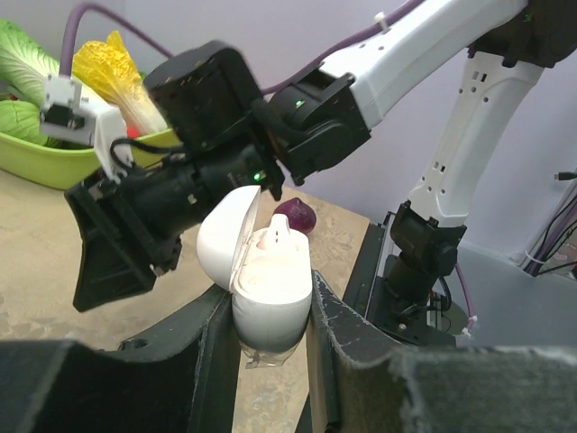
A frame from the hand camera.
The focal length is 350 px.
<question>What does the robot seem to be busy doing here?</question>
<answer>Gripping a small open white case</answer>
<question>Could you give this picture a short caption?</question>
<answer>Robot gripper holding an open white case</answer>
<question>What's the camera depth reading for point 293,249? Roughly is fine.</question>
<answer>12 centimetres.</answer>
<question>Relative to the camera, is point 233,298 farther off than point 288,183? Return a boolean.</question>
<answer>False</answer>
<question>If you stretched a string from the white charging case at 270,289 straight to point 152,86, how long would it be? Roughly is fine.</question>
<answer>18 centimetres.</answer>
<question>Estimate the camera's range to the white charging case at 270,289. Roughly is fine.</question>
<answer>10 centimetres.</answer>
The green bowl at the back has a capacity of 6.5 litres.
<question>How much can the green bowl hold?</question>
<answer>6.5 litres</answer>
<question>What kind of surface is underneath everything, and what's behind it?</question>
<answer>There is a beige tabletop with a plain pale grey wall behind it.</answer>
